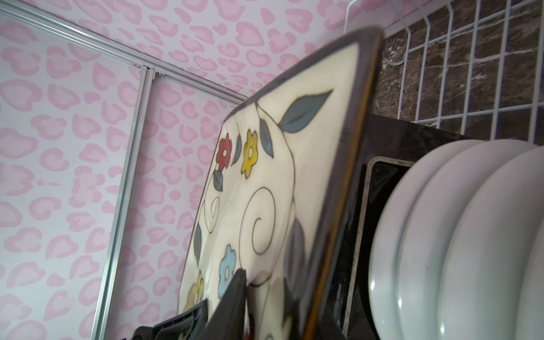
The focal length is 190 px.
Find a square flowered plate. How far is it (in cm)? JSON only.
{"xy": [267, 228], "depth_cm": 8.7}
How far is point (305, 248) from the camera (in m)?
0.062
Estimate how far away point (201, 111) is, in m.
0.704
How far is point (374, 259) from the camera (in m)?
0.140
